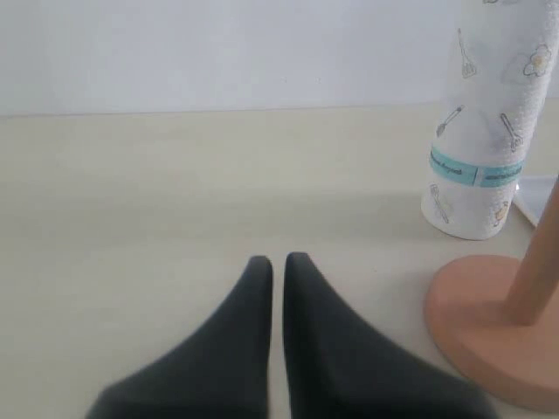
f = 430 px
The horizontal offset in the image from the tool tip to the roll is 0.174 metres to the right.
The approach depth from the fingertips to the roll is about 0.250 metres.
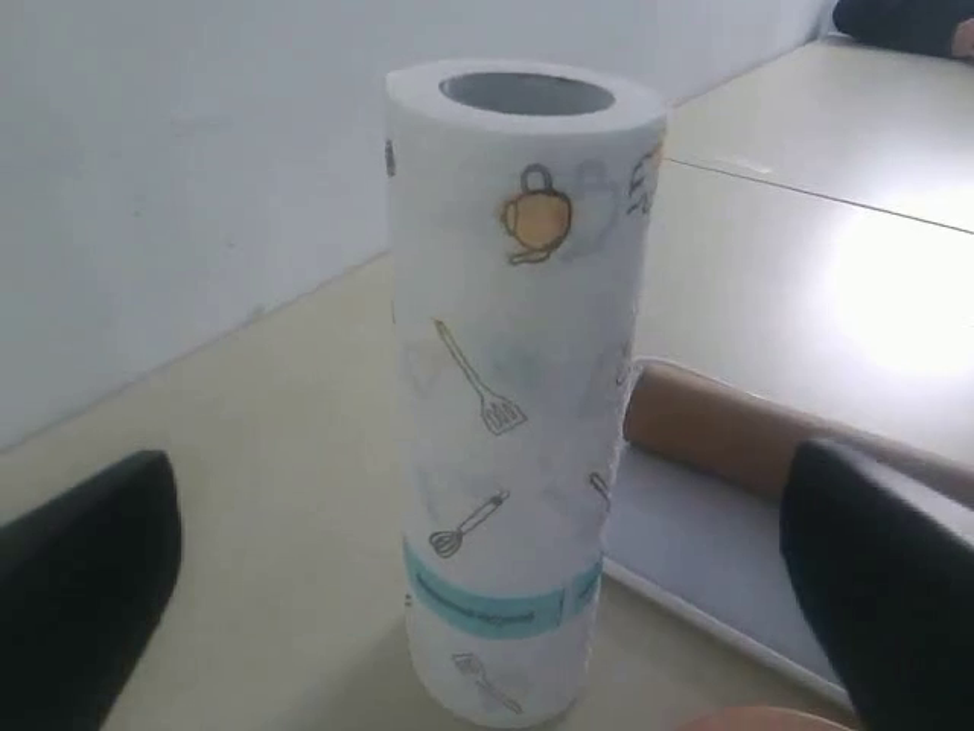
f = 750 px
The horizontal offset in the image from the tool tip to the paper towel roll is 0.008 metres to the right.
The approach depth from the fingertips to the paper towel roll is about 0.094 metres.
